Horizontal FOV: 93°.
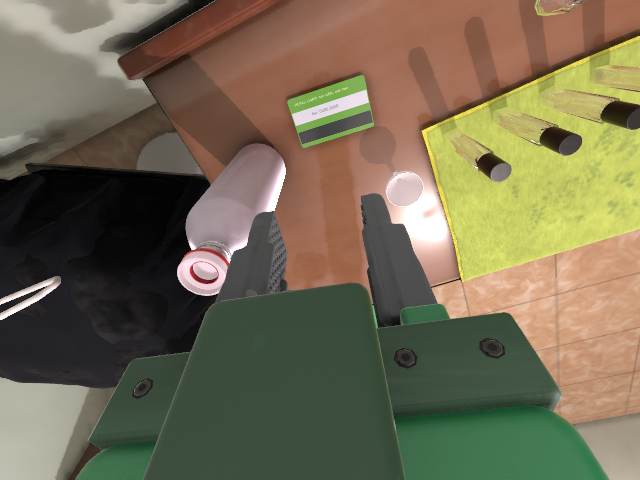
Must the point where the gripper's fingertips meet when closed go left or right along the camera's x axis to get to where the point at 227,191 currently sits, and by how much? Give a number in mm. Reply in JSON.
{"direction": "left", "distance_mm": 72}

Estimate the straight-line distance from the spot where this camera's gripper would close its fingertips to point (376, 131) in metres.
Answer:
0.235

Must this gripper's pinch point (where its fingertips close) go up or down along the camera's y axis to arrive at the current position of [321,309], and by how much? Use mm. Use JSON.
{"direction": "down", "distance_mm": 19}

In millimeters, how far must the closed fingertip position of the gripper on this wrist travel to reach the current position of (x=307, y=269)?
305

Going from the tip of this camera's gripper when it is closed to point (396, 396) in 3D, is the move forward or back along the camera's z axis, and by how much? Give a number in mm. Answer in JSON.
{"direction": "back", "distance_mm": 99}

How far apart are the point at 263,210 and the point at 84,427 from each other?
5.254ft

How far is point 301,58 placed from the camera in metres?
0.314

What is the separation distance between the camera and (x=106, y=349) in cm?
55.2

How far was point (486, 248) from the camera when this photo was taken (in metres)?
0.428

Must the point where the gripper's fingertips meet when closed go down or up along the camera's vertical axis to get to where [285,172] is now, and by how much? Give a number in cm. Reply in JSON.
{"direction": "up", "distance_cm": 7.7}

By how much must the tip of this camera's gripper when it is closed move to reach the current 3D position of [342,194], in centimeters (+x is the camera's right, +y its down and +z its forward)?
(2.8, -5.1, 23.5)

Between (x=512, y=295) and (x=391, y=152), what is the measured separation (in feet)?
4.696

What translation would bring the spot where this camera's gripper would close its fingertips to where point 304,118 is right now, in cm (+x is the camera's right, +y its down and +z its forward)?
(-1.8, -12.8, 18.2)

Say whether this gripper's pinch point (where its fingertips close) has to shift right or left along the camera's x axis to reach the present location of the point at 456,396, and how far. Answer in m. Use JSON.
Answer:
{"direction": "right", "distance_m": 0.025}

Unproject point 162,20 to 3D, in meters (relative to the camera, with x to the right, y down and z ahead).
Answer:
(-0.149, -0.208, 0.288)

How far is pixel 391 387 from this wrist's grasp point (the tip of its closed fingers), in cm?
10.5

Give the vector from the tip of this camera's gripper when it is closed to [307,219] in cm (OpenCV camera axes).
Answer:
(-1.8, -2.0, 25.5)

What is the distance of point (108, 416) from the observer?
0.067m

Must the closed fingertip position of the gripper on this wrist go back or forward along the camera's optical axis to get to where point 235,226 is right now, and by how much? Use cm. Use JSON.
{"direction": "forward", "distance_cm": 6.0}

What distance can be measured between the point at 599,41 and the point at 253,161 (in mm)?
364
